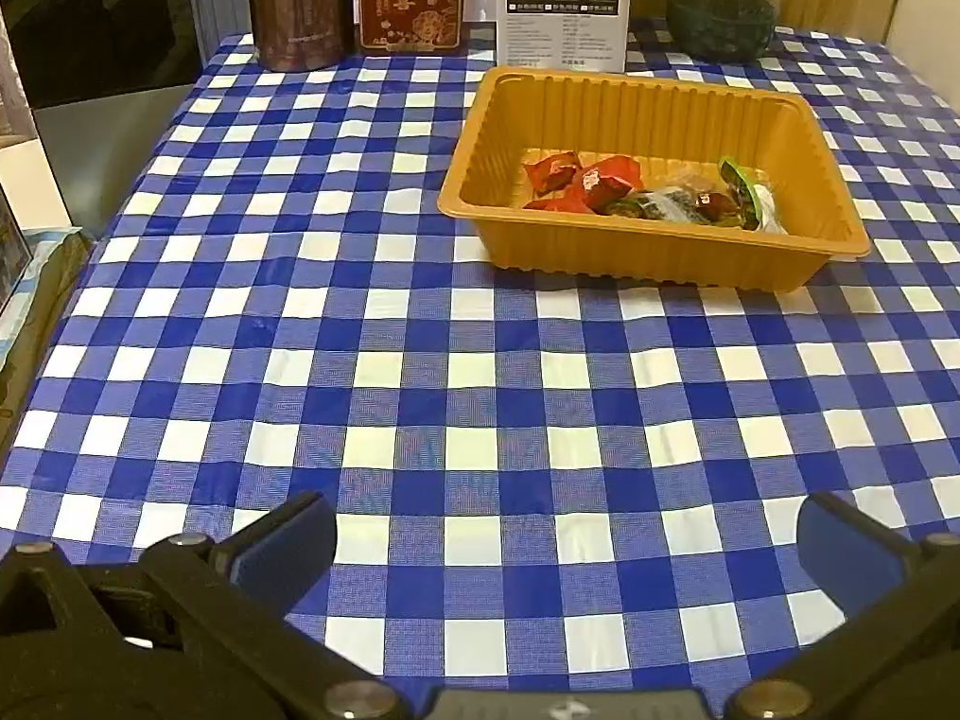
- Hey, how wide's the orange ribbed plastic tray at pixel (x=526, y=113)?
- 10.8 inches
